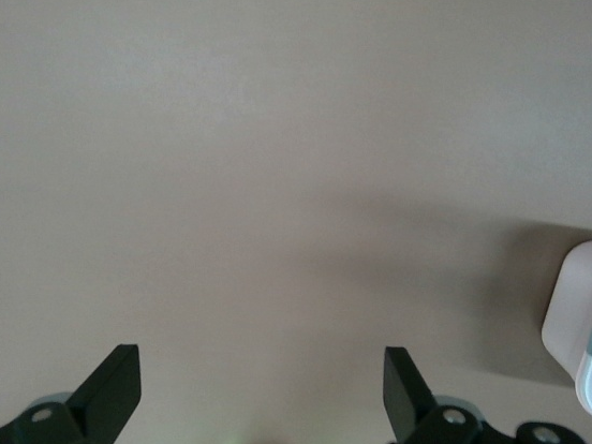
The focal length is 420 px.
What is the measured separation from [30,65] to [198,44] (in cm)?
25.4

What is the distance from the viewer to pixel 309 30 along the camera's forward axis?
581 mm

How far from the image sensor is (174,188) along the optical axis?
632mm

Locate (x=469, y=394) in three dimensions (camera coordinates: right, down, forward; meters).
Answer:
(0.289, 0.287, 0.700)

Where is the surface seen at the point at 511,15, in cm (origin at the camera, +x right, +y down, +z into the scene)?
(30.0, -28.8, 57.3)

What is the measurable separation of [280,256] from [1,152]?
459mm

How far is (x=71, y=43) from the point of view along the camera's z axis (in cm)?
58.8

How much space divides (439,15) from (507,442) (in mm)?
601

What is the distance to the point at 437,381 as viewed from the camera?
0.696 meters

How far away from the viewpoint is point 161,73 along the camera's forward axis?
0.595m

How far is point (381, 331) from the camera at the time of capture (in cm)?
67.8

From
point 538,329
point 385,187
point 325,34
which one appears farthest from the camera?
point 538,329

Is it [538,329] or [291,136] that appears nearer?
[291,136]

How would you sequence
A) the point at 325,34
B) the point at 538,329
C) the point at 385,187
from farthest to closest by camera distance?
the point at 538,329 > the point at 385,187 > the point at 325,34

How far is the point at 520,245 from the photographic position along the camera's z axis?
0.644 metres

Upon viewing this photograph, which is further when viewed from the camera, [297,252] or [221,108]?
[297,252]

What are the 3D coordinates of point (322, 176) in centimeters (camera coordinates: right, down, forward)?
(3.9, -6.9, 62.5)

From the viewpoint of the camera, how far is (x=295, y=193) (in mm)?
631

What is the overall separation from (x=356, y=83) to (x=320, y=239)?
0.238m

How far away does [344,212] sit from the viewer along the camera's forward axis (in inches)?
25.08

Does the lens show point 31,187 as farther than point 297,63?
Yes

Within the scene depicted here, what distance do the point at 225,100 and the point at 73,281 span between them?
0.383 metres

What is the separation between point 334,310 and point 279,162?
25.1 centimetres
